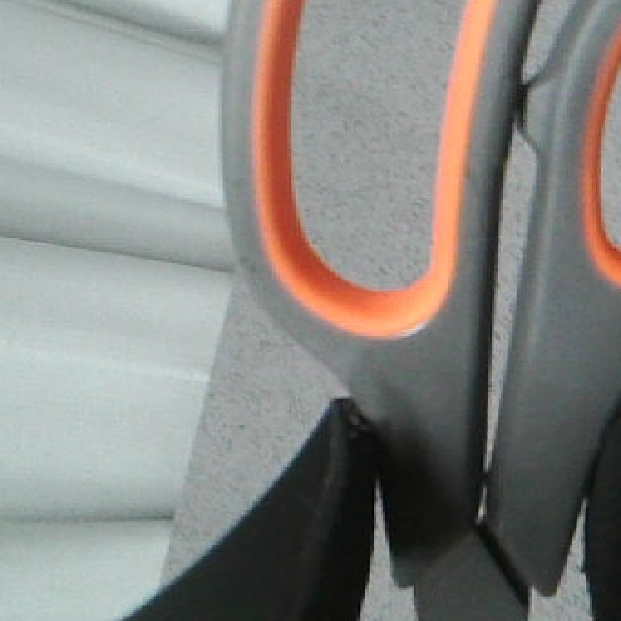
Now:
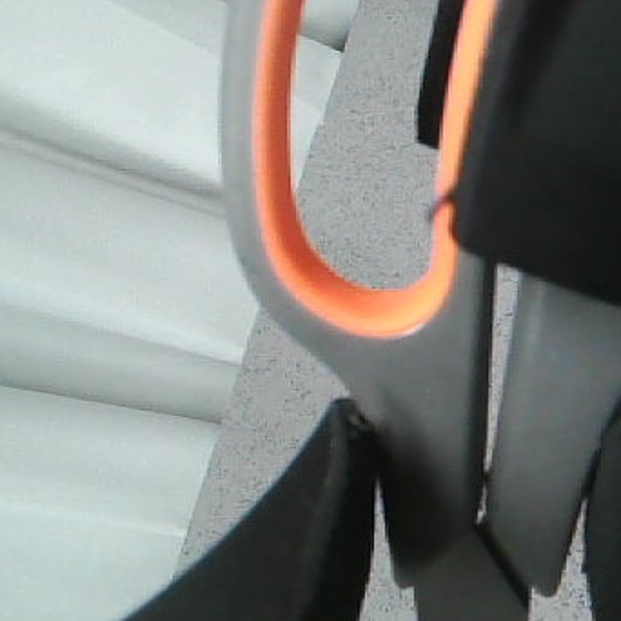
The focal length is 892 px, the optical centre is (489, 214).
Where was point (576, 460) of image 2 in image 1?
moved
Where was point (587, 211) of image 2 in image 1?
moved
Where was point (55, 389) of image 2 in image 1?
[63, 239]
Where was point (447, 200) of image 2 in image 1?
moved
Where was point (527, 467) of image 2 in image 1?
moved
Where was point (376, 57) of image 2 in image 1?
out of view
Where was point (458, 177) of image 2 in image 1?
moved
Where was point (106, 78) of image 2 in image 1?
out of view
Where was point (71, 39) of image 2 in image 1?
out of view
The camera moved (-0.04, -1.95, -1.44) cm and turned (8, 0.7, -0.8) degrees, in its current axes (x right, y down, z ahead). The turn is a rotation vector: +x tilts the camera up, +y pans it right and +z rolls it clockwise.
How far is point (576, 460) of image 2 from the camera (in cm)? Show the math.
Same point in image 1: it moved, so can't triangulate
Depth ≈ 10.7 cm
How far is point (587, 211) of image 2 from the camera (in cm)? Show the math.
Same point in image 1: it moved, so can't triangulate
Depth ≈ 8.5 cm
